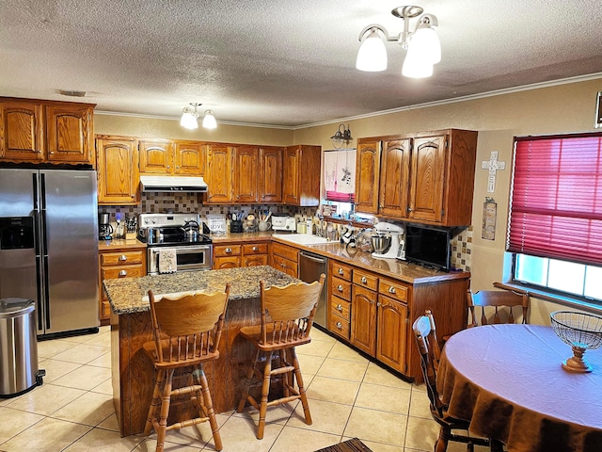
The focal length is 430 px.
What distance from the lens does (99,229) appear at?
17.3 ft

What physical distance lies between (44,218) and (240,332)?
8.48 feet

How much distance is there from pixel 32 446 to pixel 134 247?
2524mm

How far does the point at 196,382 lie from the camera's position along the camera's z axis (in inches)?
116

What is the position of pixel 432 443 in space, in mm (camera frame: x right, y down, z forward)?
(852, 1415, 2809)

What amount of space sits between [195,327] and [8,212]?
2841 mm

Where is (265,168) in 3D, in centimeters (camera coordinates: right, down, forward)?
(-50, -82, 612)

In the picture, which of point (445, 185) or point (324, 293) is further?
point (324, 293)

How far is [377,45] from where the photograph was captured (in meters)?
1.79

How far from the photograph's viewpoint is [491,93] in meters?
3.55

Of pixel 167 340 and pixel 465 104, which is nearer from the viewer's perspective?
pixel 167 340

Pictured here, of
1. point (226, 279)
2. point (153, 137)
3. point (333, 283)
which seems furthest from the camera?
point (153, 137)

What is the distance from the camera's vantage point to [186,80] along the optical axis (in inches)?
134

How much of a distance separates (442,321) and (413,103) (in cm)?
206

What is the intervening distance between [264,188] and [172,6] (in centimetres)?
424

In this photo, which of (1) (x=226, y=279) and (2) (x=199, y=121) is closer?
(1) (x=226, y=279)

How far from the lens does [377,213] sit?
14.4ft

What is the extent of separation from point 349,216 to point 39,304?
11.5ft

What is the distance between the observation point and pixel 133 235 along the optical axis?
5473 millimetres

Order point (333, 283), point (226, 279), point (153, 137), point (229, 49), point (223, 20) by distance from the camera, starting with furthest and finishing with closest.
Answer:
point (153, 137)
point (333, 283)
point (226, 279)
point (229, 49)
point (223, 20)

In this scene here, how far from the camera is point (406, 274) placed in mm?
3621

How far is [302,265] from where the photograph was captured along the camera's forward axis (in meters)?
5.00

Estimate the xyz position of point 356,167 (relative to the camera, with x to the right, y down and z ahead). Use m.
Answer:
(0.61, -0.64, 4.70)
